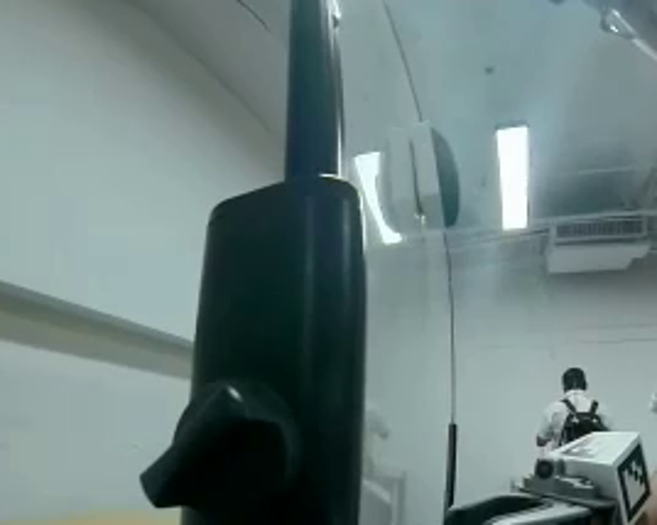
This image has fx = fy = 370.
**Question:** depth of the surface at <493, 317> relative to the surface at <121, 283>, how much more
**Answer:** ~2.92 m

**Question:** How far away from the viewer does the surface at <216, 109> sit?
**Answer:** ~2.24 m

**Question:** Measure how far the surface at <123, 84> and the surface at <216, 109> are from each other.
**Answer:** ~0.68 m

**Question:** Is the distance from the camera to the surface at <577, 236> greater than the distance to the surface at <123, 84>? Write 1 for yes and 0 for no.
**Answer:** 1

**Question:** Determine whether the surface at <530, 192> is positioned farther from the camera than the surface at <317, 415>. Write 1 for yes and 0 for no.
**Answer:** 1

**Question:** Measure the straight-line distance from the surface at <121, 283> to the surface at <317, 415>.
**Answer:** ~1.53 m

